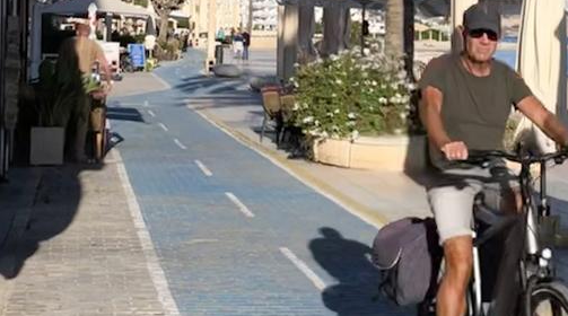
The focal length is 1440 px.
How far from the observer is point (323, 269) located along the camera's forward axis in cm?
1138

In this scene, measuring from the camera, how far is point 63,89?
19752 mm

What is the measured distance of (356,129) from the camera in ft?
66.8

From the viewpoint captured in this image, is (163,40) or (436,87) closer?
(436,87)

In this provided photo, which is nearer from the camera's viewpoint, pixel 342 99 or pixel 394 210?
pixel 394 210

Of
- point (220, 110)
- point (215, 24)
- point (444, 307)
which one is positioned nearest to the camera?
point (444, 307)

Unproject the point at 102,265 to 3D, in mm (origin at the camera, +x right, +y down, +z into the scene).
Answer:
(-1419, 844, 11376)

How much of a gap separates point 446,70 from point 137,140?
18458mm

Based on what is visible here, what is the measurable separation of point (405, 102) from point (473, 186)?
46.7 ft

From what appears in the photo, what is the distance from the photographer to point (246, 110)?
35.3m

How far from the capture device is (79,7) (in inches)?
1467

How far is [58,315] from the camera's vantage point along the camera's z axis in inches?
368

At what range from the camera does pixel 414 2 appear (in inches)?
1053

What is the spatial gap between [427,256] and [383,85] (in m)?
14.2

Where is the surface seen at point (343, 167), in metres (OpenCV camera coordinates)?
(0.84, 0.13, 20.21)

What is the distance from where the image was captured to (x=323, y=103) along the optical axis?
20.7 metres

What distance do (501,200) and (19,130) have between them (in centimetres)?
1450

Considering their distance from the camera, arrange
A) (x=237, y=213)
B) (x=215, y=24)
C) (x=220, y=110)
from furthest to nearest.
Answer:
(x=215, y=24) → (x=220, y=110) → (x=237, y=213)

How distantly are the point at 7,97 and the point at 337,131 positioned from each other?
202 inches

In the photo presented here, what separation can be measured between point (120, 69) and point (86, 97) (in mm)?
36755

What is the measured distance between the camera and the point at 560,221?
13.7 metres

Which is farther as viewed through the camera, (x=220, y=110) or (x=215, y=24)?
(x=215, y=24)

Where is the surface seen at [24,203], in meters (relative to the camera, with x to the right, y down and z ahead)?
(-2.76, 0.49, 15.52)
